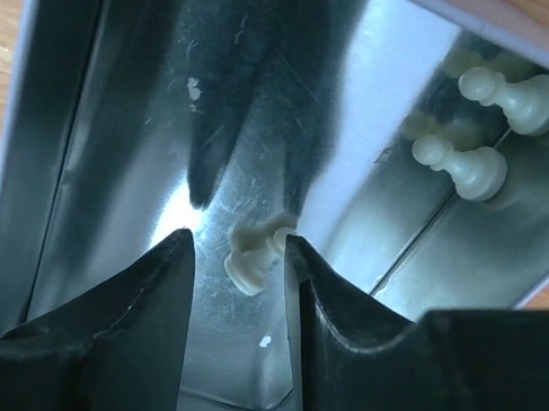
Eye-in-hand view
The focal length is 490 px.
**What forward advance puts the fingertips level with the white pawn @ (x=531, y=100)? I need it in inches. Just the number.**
0.4

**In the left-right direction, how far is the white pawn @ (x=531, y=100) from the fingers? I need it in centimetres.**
right by 7.4

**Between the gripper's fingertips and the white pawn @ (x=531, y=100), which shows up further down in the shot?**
the gripper's fingertips

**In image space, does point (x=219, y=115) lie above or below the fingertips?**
above

